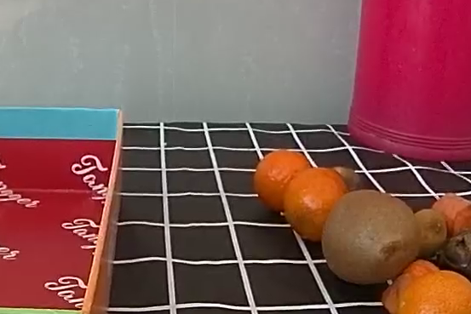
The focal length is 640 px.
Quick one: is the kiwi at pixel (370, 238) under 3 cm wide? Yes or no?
no

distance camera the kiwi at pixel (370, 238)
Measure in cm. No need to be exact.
I'd say 29 cm.

